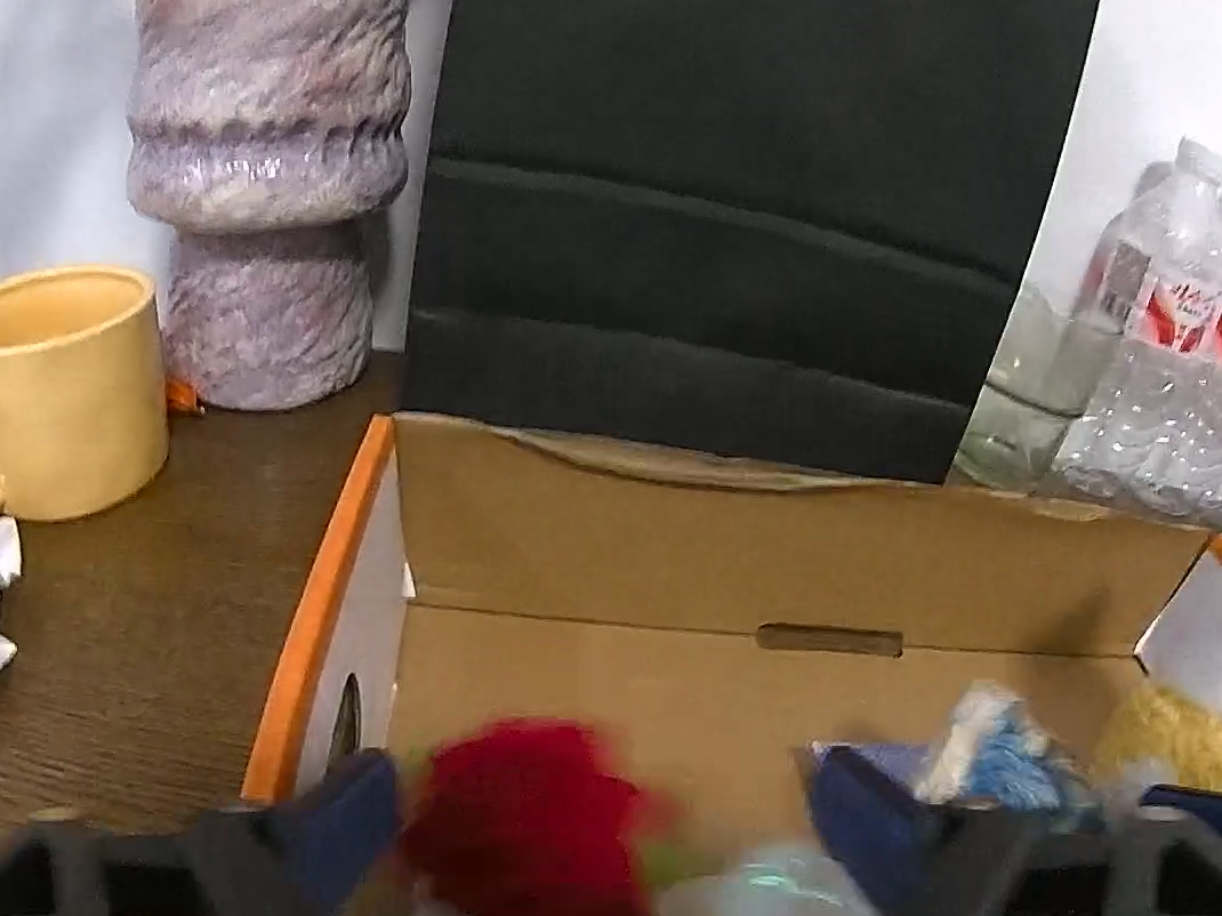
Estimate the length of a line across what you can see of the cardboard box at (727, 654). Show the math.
Real size ≈ 12.1 cm
Edge pixels: (701, 851), (753, 464)
Size in the image = √((753 − 701)² + (851 − 464)²) = 390 px
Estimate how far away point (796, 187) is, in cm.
32.0
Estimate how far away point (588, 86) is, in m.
0.298
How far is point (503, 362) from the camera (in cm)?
35.9
